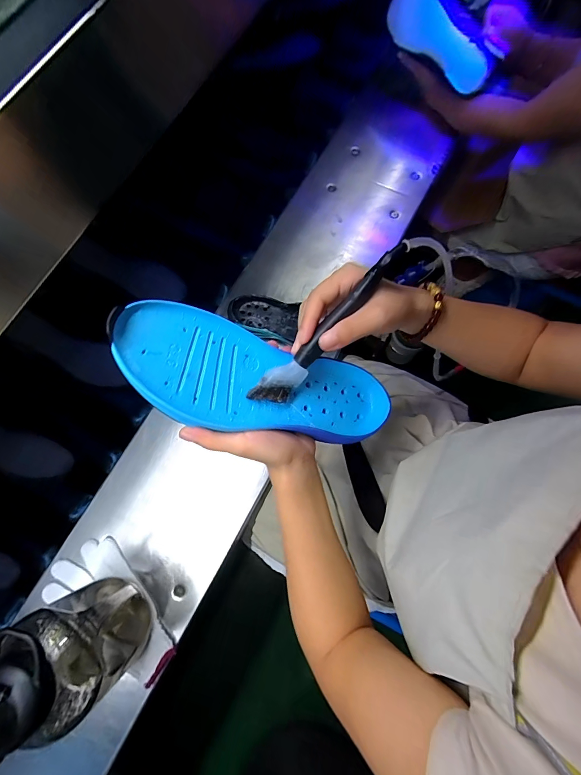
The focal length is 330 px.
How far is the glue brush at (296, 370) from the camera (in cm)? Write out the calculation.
Edge pixels: (404, 242), (264, 401)
Actual size across the view ≈ 18.1 cm
Size in the image = √((404 - 264)² + (401 - 242)²) = 212 px
Distance from the camera = focal length · actual size / size in the image = 330 · 18.1 / 212 = 28.2 cm
